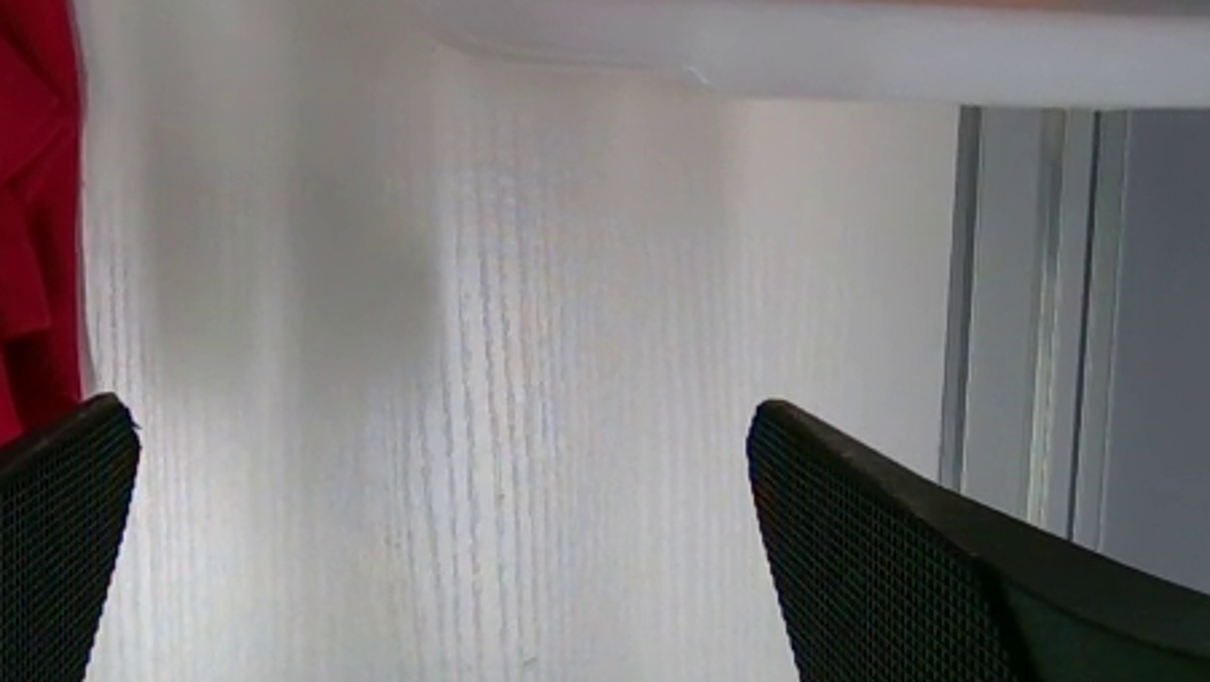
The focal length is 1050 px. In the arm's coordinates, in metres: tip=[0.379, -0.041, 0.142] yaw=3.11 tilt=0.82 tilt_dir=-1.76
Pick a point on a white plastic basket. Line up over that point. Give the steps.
White plastic basket: at (1192, 28)
Going straight down, the gripper lands at: (366, 328)
Error right in the image ≈ 0.144 m
Error up in the image ≈ 0.065 m
Image right, in the arm's axes = (cos(yaw), sin(yaw)) = (cos(3.11), sin(3.11)) = (-1.000, 0.032)
Image up, in the arm's axes = (-sin(yaw), cos(yaw)) = (-0.032, -1.000)
Move = error right × image right + error up × image up = 0.144 × (-1.000, 0.032) + 0.065 × (-0.032, -1.000) = (-0.146, -0.060) m
Target = tip + move = (0.379, -0.041) + (-0.146, -0.060) = (0.233, -0.101) m
Distance to move = √((-0.146)² + (-0.060)²) = 0.158 m
Lined up to begin with (within 0.02 m)? 0.158 ≥ 0.02, so no
